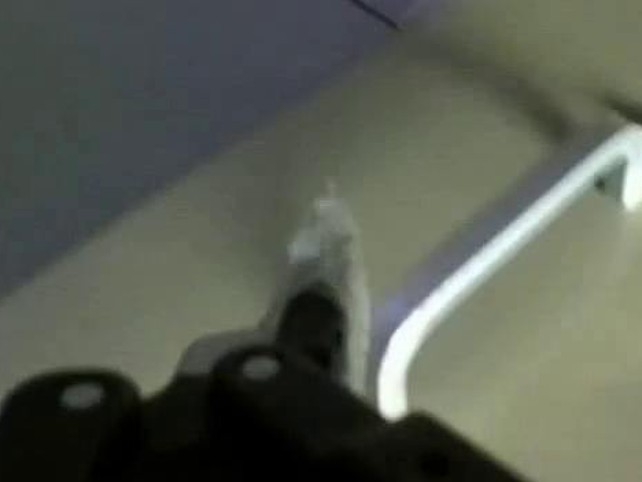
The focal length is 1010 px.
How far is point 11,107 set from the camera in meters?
0.75

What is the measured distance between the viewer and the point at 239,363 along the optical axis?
0.12 meters

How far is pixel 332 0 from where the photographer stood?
603 millimetres

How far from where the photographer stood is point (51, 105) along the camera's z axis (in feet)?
2.39

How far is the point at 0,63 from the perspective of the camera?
762 mm

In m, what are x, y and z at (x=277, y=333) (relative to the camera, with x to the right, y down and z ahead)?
(-0.005, 0.011, 0.128)

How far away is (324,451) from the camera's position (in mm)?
95

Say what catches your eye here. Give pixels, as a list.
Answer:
- handle [512, 241]

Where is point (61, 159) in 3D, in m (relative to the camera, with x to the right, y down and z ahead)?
(-0.179, -0.057, 0.718)

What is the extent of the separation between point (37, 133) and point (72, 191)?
2.24 inches

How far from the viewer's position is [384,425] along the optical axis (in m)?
0.10

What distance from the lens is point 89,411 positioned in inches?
4.22
